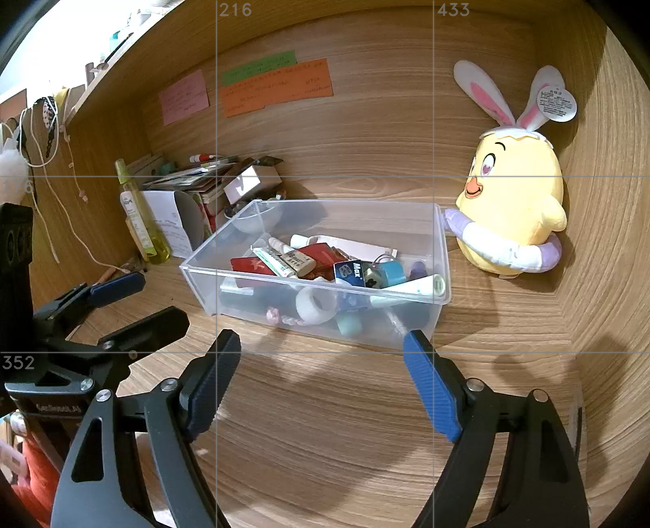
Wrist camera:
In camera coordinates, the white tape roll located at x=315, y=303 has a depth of 21 cm.
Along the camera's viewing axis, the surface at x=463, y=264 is 29 cm out.
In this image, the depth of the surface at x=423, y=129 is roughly 30 cm.
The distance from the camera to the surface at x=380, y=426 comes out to 16 cm.
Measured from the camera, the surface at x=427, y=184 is 35 cm away.
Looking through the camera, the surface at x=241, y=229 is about 33 cm away.
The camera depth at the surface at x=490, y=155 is 20 cm.
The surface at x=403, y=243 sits 32 cm from the camera.
